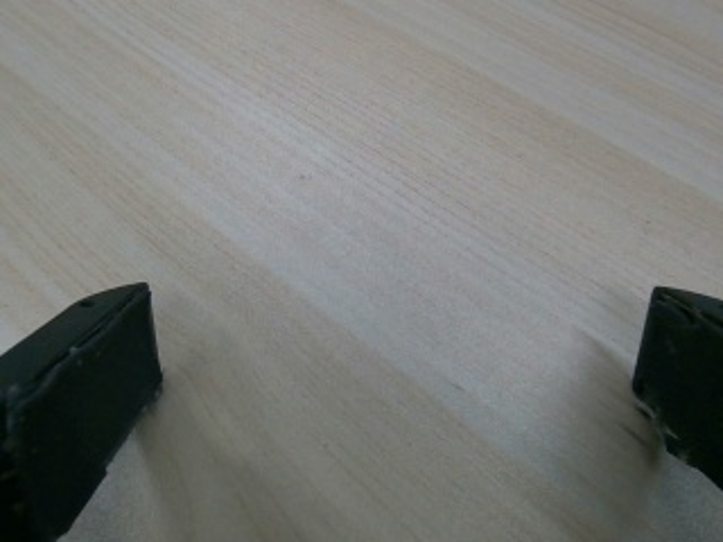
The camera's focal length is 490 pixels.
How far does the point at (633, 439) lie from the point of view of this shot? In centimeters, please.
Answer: It's 9.6 centimeters away.
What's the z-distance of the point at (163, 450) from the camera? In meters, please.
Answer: Close to 0.093 meters.
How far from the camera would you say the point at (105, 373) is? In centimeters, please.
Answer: It's 6.9 centimeters away.
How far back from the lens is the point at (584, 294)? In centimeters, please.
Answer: The camera is 10.9 centimeters from the point at (584, 294).
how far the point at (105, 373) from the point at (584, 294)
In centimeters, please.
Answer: Best guess: 9.5 centimeters.
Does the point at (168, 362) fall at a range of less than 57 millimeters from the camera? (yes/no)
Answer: No
